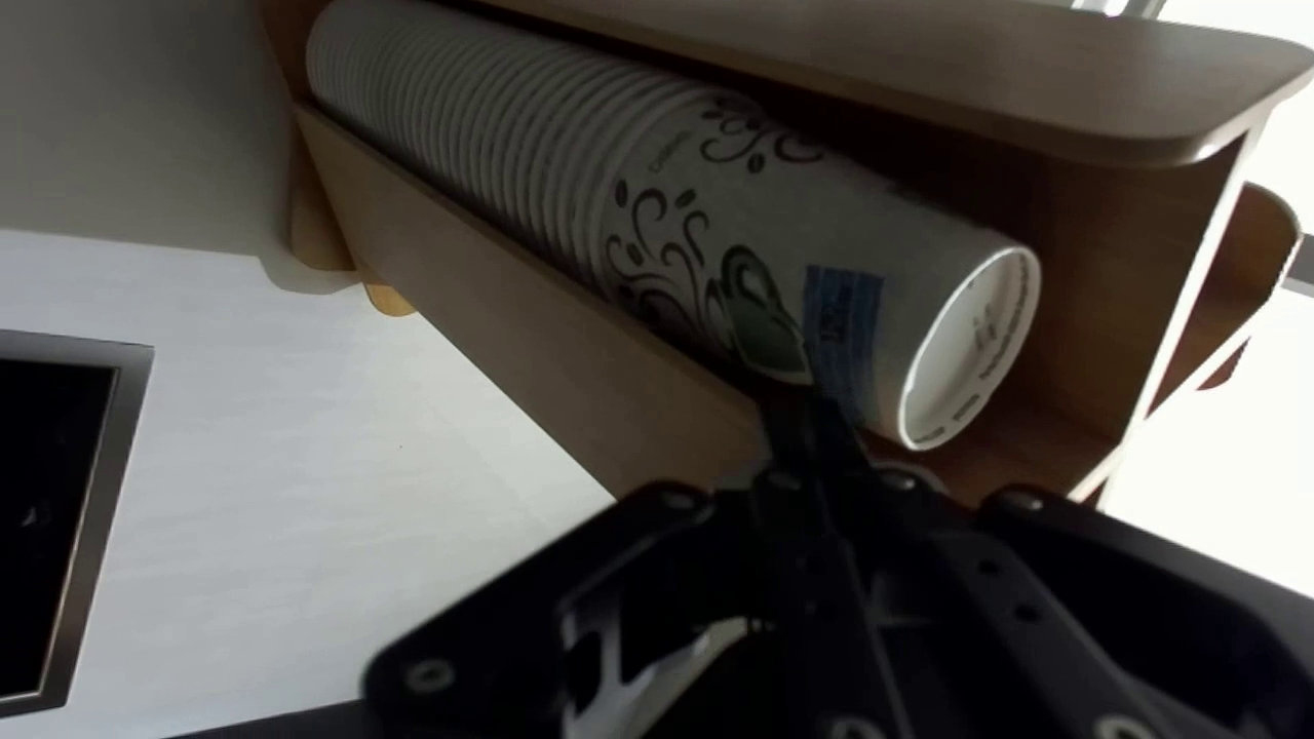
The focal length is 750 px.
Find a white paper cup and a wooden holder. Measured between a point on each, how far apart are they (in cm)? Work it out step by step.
White paper cup: pixel (777, 258), depth ≈ 19.9 cm
Wooden holder: pixel (973, 101), depth ≈ 16.8 cm
Gap across the image ≈ 4.9 cm
Depth gap = 19.9 − 16.8 = 3.1 cm
Distance = √(gap across the image² + depth gap²) = √(4.9² + 3.1²) = 5.8 cm
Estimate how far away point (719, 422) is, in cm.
20.8
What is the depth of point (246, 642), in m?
0.613
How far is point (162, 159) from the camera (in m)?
0.428
